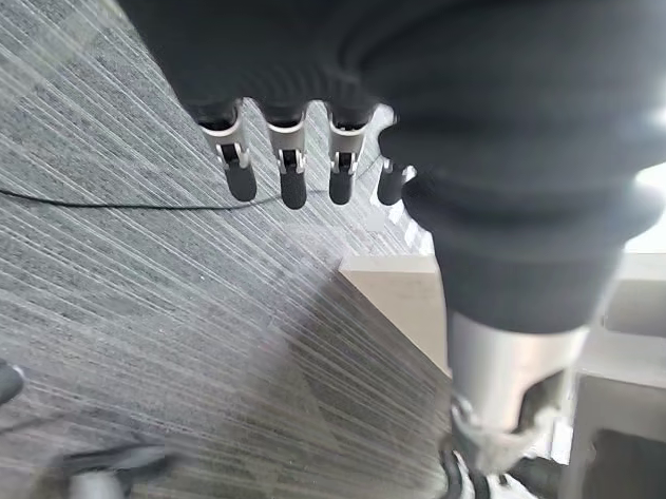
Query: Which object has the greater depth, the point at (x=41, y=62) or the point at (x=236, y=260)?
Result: It would be the point at (x=236, y=260).
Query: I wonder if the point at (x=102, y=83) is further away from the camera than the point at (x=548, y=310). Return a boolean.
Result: true
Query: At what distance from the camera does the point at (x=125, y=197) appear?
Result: It's roughly 60.6 centimetres from the lens.
